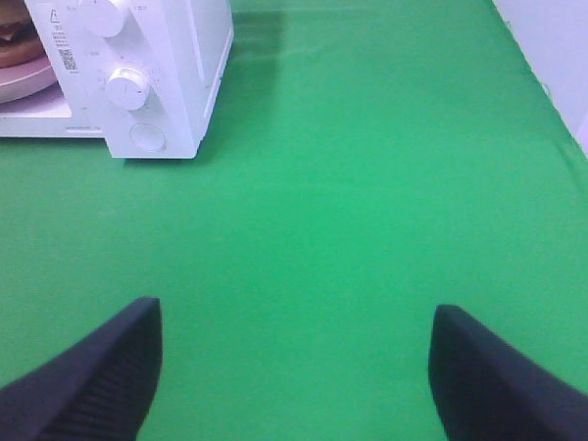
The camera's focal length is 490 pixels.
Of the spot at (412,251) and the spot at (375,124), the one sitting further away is the spot at (375,124).
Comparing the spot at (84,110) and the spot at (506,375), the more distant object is the spot at (84,110).
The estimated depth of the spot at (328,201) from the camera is 49 centimetres.
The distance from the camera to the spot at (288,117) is 60 centimetres.
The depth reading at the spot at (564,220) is 46 centimetres.
